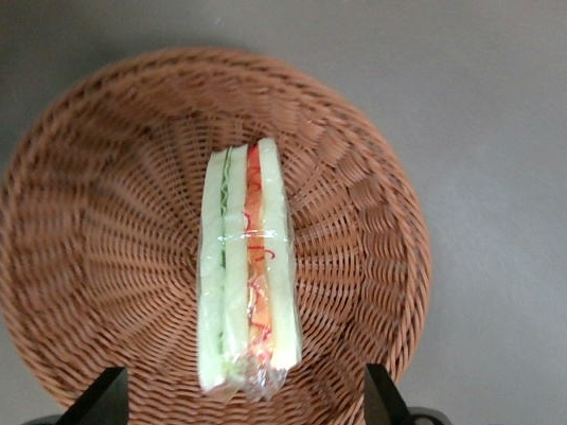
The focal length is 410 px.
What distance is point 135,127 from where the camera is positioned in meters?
0.293

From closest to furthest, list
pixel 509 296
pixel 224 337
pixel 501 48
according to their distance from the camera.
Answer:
pixel 224 337, pixel 501 48, pixel 509 296

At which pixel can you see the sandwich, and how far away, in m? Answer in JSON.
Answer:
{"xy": [248, 279], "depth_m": 0.221}

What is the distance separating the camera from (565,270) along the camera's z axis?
30.8cm

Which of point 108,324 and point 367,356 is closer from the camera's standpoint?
point 367,356

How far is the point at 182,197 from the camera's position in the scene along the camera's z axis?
306 millimetres

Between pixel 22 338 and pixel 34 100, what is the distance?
174mm

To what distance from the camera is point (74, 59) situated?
310 millimetres

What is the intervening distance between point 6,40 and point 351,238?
0.294m

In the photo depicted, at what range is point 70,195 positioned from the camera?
0.992 feet

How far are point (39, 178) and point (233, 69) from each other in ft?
0.495

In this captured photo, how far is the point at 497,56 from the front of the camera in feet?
0.932

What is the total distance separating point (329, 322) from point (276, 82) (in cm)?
18.3

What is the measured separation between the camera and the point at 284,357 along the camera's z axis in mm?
210

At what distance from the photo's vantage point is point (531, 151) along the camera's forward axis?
0.294 metres

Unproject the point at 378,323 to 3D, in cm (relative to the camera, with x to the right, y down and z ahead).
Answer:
(6.9, 8.0, 29.2)

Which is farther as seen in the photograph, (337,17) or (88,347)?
(88,347)

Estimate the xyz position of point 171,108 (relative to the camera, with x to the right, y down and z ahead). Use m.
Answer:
(-0.077, -0.072, 0.288)
